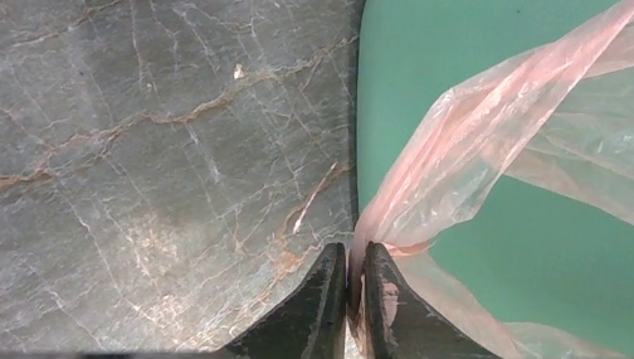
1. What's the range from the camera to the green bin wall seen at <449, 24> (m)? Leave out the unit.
0.158
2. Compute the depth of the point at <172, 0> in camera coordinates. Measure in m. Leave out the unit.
0.175
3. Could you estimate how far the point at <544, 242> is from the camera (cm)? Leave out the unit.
13.5
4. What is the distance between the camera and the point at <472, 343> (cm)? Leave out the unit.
8.0
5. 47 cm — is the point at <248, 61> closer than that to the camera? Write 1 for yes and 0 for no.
1
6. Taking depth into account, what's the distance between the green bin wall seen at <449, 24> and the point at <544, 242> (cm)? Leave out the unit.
6.8
